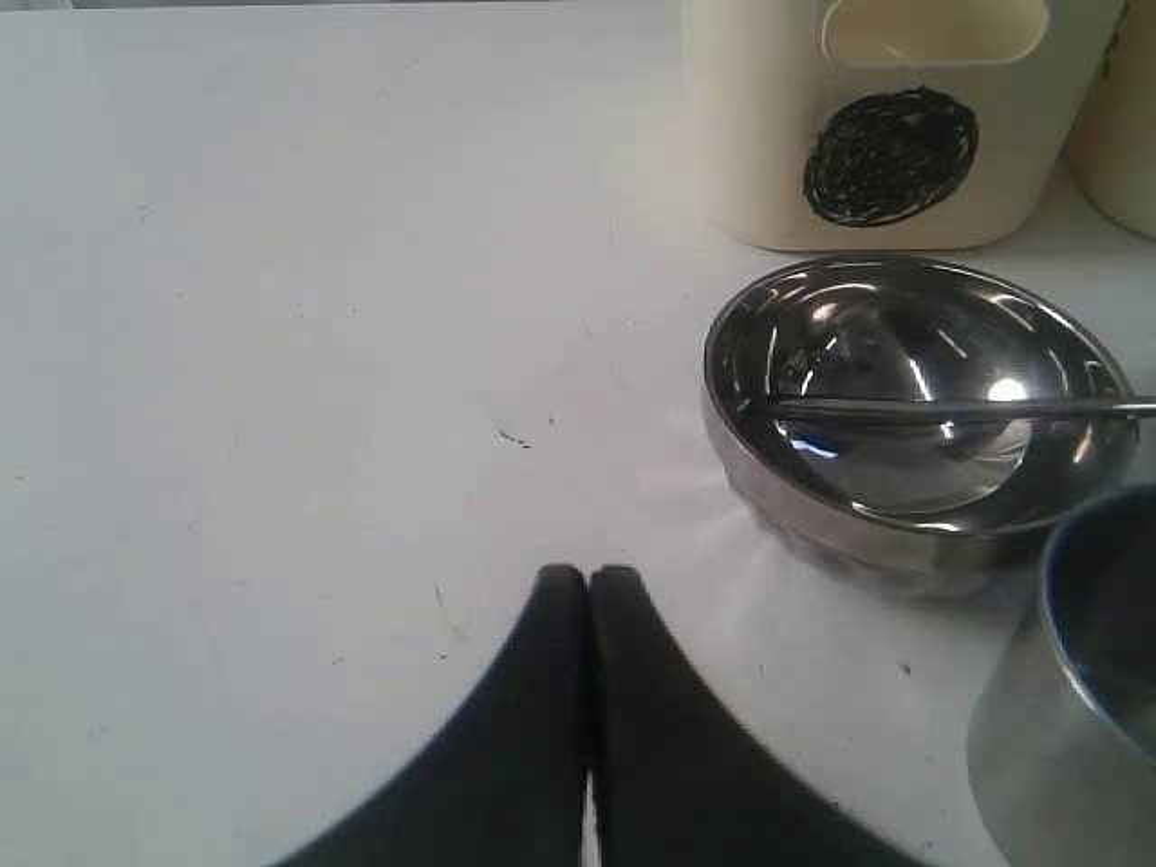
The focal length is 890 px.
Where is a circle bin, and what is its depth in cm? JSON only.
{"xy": [884, 127], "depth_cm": 34.4}
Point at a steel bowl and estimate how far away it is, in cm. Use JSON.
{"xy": [904, 474], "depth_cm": 26.5}
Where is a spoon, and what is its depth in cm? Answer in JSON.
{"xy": [956, 410], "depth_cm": 25.7}
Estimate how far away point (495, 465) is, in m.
0.308
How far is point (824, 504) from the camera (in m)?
0.221
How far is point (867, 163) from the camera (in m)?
0.356
